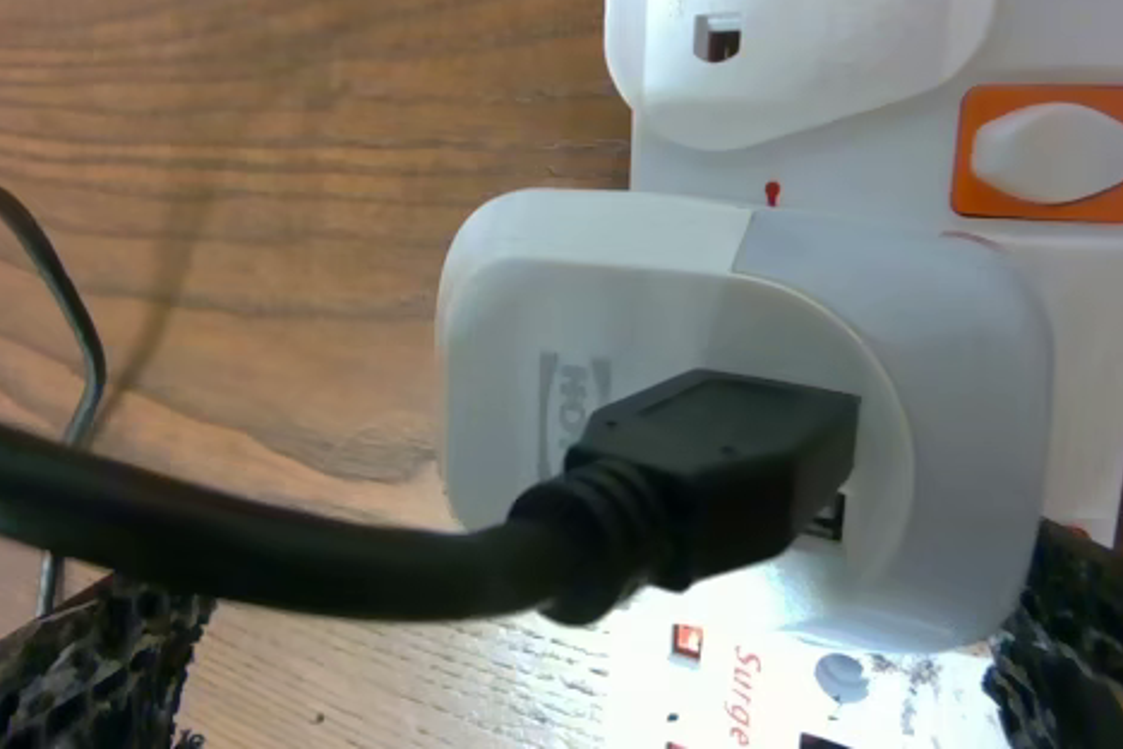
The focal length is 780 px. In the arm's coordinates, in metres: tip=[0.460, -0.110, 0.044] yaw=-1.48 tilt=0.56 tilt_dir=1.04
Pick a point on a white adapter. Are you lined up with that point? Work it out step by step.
White adapter: at (807, 313)
Spot straight below the gripper: (683, 471)
Error right in the picture ≈ 0.030 m
Error up in the picture ≈ 0.037 m
Picture right, in the arm's axes = (cos(yaw), sin(yaw)) = (cos(-1.48), sin(-1.48)) = (0.091, -0.996)
Picture up, in the arm's axes = (-sin(yaw), cos(yaw)) = (0.996, 0.091)
Move = error right × picture right + error up × picture up = 0.030 × (0.091, -0.996) + 0.037 × (0.996, 0.091) = (0.040, -0.027) m
Goal = tip + move = (0.460, -0.110) + (0.040, -0.027) = (0.500, -0.137) m
Distance to move = √(0.040² + (-0.027)²) = 0.048 m
Lined up (within 0.02 m)? 0.048 ≥ 0.02, so no
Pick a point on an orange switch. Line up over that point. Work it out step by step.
Orange switch: at (1059, 145)
Spot straight below the gripper: (683, 471)
Error right in the picture ≈ 0.052 m
Error up in the picture ≈ 0.054 m
Picture right, in the arm's axes = (cos(yaw), sin(yaw)) = (cos(-1.48), sin(-1.48)) = (0.091, -0.996)
Picture up, in the arm's axes = (-sin(yaw), cos(yaw)) = (0.996, 0.091)
Move = error right × picture right + error up × picture up = 0.052 × (0.091, -0.996) + 0.054 × (0.996, 0.091) = (0.059, -0.047) m
Goal = tip + move = (0.460, -0.110) + (0.059, -0.047) = (0.519, -0.157) m
Distance to move = √(0.059² + (-0.047)²) = 0.075 m
Already lined up (within 0.02 m)? 0.075 ≥ 0.02, so no
